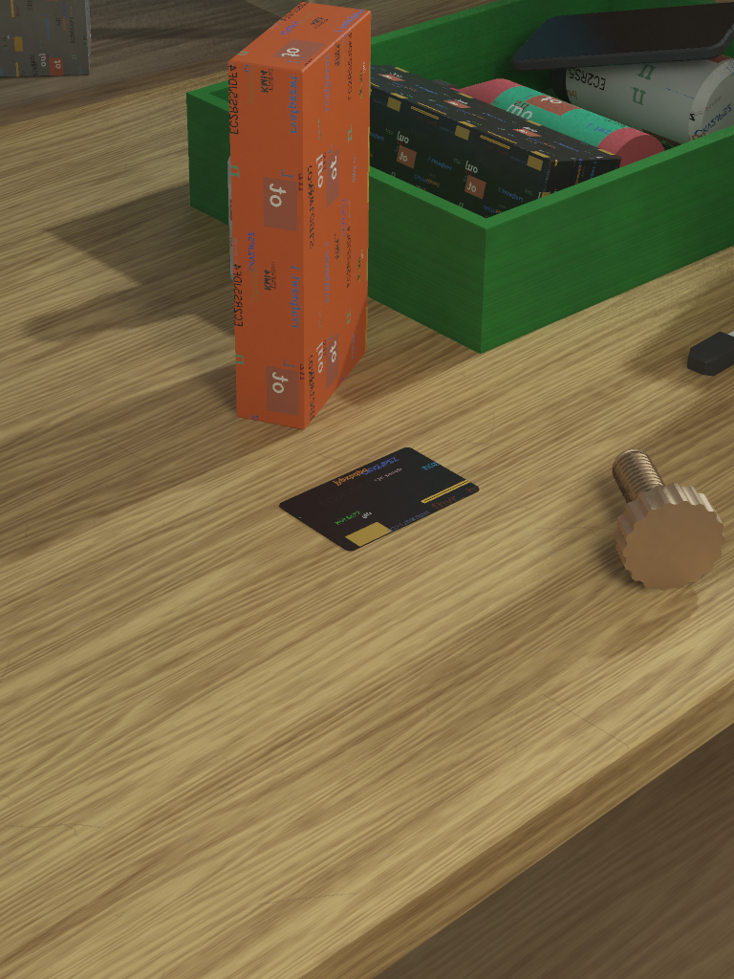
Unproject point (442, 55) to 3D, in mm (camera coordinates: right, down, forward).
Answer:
(50, -290, 1388)

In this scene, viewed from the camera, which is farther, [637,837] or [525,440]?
[637,837]

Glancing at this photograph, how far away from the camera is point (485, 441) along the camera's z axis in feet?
3.48

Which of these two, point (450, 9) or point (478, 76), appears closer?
point (478, 76)

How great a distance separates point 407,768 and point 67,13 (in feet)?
2.56

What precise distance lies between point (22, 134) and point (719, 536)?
0.66 meters

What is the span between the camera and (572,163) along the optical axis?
116.6 cm

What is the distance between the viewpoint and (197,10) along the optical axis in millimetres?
1583

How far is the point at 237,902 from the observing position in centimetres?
77.0

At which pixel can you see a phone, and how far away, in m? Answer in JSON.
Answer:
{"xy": [629, 37], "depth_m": 1.339}

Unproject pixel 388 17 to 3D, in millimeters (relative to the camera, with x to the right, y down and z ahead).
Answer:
(17, -366, 1609)

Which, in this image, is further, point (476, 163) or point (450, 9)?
point (450, 9)

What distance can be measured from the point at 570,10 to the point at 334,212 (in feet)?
1.58

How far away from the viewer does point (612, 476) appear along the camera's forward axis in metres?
1.03

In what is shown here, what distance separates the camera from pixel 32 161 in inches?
53.59

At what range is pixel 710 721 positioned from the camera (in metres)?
0.89

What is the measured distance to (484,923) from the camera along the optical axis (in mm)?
1696

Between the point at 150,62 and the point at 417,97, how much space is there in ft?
1.04

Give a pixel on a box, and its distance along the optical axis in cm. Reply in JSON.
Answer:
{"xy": [300, 210], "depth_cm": 100.2}
